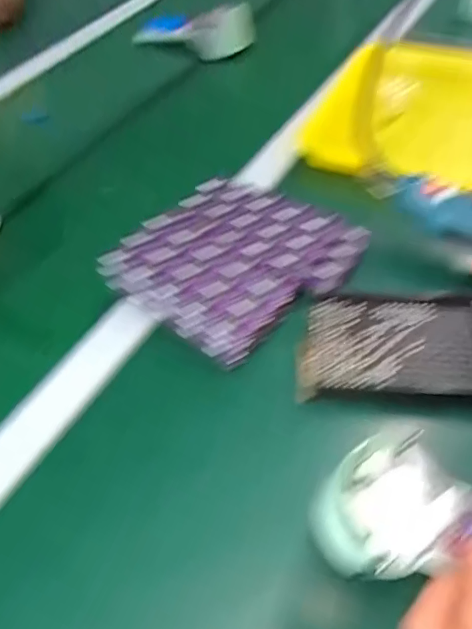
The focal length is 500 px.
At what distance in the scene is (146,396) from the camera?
0.644 metres

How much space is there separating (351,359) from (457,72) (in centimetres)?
43.8

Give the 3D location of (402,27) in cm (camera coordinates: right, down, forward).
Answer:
(55.2, -94.6, 164.1)

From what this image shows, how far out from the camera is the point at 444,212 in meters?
0.402

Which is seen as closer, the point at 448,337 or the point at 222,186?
the point at 448,337

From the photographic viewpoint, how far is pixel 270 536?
0.656m

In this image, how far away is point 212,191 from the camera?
18.72 inches

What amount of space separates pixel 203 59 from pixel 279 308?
0.526m

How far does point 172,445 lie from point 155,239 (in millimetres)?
335

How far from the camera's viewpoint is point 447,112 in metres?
0.667

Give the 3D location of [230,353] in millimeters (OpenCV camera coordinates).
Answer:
(-4, 30, 381)

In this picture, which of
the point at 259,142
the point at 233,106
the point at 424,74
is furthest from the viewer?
the point at 259,142

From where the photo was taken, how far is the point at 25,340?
53.3 cm

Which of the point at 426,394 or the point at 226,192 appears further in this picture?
the point at 226,192

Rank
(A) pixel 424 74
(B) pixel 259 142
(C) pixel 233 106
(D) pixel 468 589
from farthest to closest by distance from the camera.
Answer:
1. (B) pixel 259 142
2. (C) pixel 233 106
3. (A) pixel 424 74
4. (D) pixel 468 589

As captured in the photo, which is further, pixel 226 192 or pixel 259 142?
pixel 259 142

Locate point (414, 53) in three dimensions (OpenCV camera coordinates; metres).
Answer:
(0.221, -0.320, 0.611)

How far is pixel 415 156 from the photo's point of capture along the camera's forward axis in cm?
76.0

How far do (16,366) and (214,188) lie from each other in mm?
281

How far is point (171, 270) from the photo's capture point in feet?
1.335

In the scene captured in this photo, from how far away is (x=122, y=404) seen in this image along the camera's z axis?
64.1 centimetres

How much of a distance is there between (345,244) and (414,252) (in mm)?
74

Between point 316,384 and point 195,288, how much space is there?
0.122m
